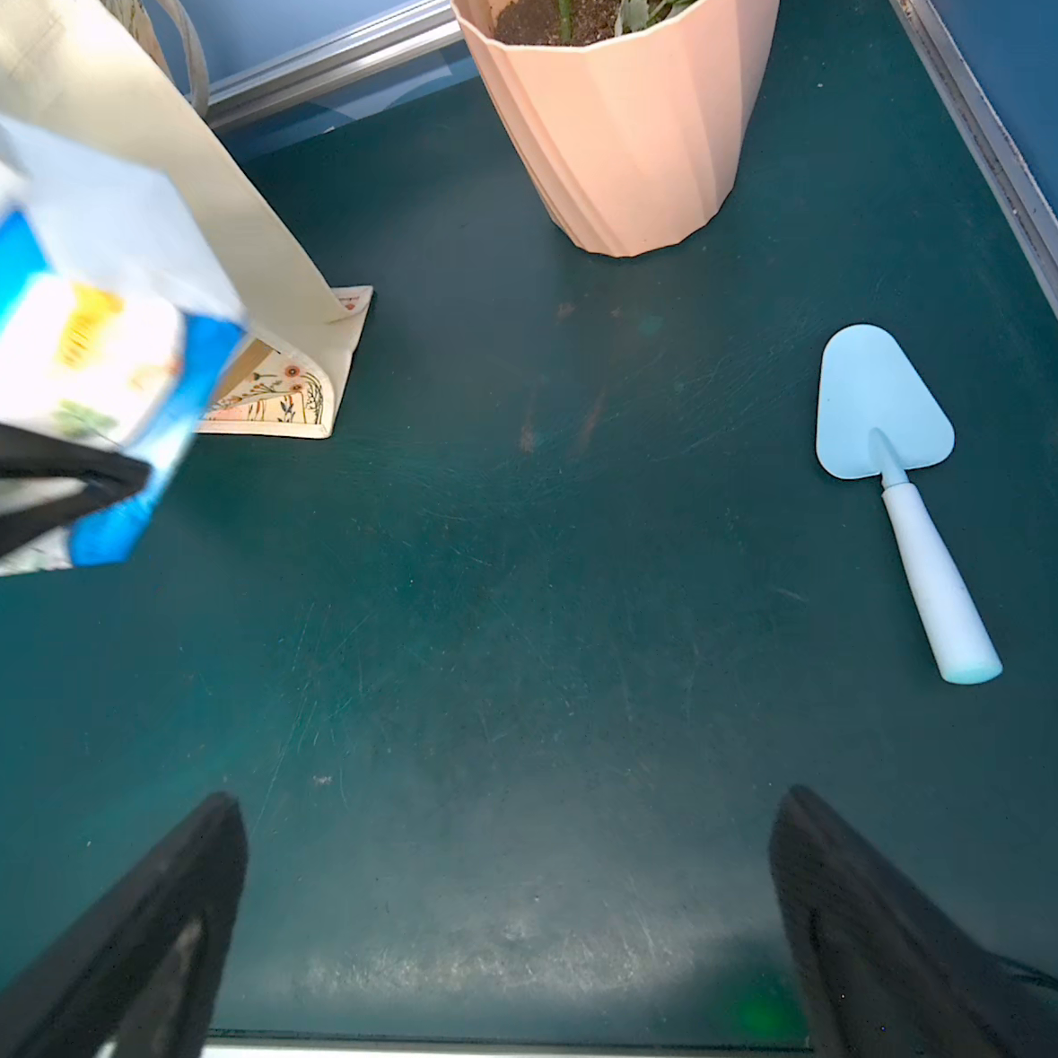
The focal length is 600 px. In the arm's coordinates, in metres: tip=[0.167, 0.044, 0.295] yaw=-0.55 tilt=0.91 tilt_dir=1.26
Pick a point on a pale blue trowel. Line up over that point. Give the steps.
Pale blue trowel: pixel (885, 419)
Where the gripper would land: (642, 789)
Error right in the picture ≈ 0.163 m
Error up in the picture ≈ 0.196 m
Picture right, in the arm's axes = (cos(yaw), sin(yaw)) = (cos(-0.55), sin(-0.55)) = (0.853, -0.523)
Picture up, in the arm's axes = (-sin(yaw), cos(yaw)) = (0.523, 0.853)
Move = error right × picture right + error up × picture up = 0.163 × (0.853, -0.523) + 0.196 × (0.523, 0.853) = (0.242, 0.082) m
Target = tip + move = (0.167, 0.044) + (0.242, 0.082) = (0.409, 0.126) m
Length of the move = √(0.242² + 0.082²) = 0.256 m
Lined up to begin with (within 0.02 m)? 0.256 ≥ 0.02, so no
